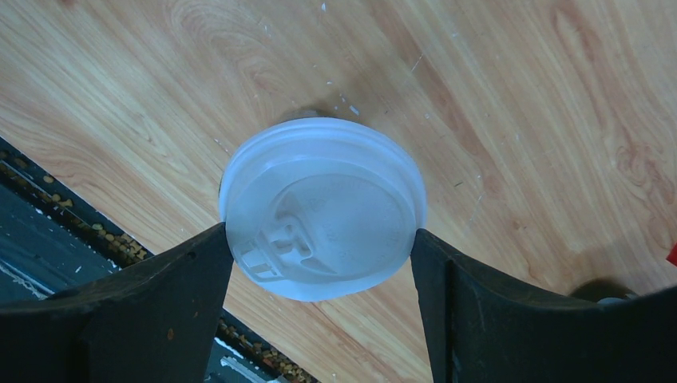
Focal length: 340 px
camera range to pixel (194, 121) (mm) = 248
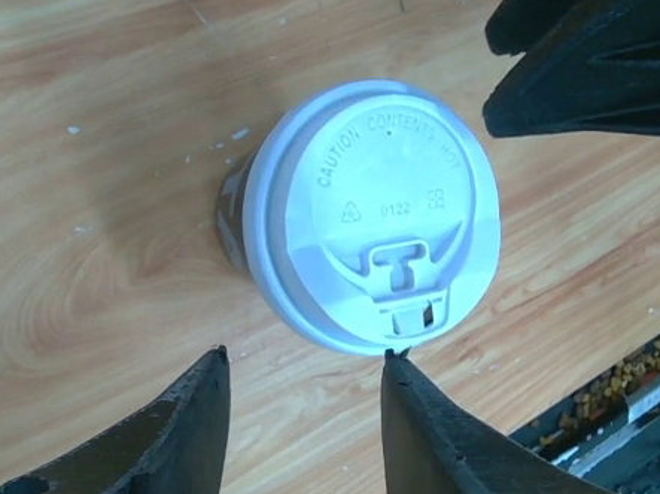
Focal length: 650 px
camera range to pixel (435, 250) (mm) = 211
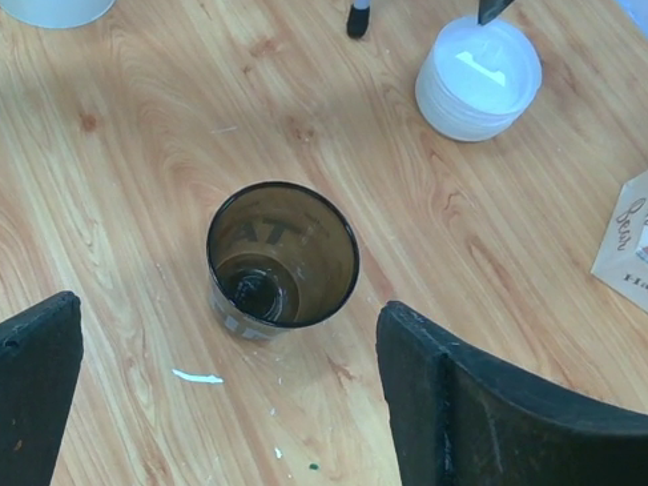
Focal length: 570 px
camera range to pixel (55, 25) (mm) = 436
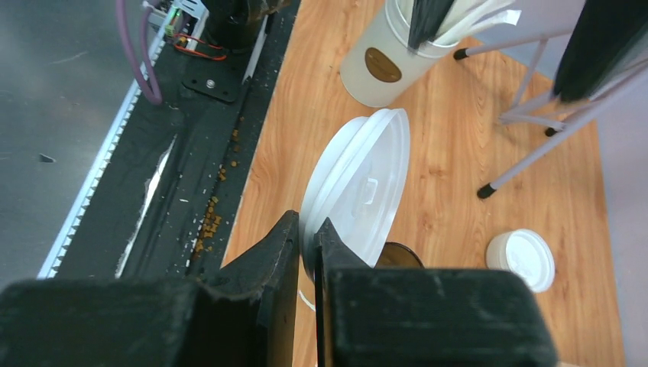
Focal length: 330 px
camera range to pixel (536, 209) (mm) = 590
